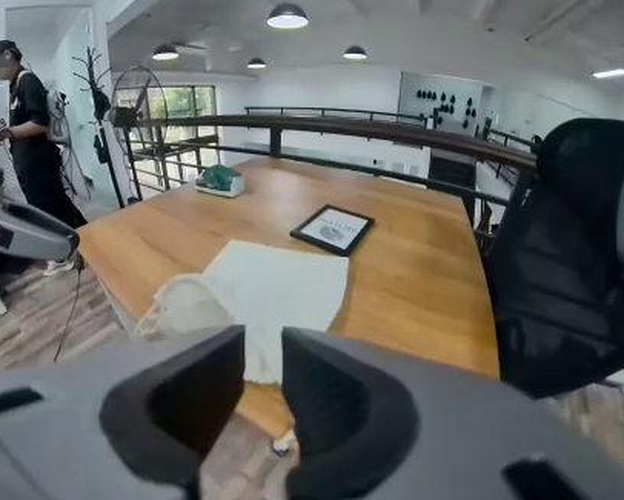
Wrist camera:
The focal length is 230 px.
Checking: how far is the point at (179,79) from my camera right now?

around 4.43 m

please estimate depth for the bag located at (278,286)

around 0.40 m

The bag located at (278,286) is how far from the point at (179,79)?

around 6.92 m

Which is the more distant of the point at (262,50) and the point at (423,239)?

the point at (262,50)

